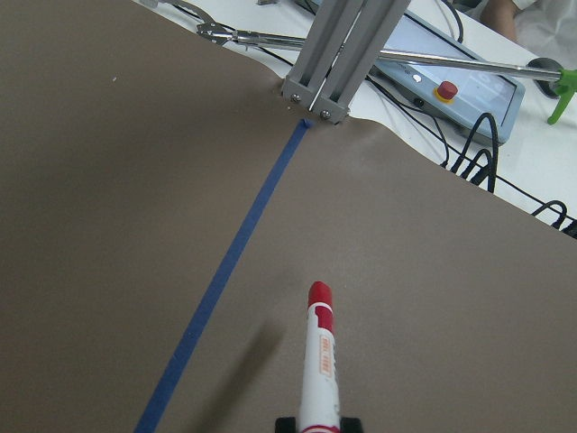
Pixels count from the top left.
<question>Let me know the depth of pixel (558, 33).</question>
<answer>110.2cm</answer>
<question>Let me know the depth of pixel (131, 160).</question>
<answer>32.2cm</answer>
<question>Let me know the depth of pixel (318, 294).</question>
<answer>22.8cm</answer>
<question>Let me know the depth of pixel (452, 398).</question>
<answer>30.5cm</answer>
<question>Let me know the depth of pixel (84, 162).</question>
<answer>30.7cm</answer>
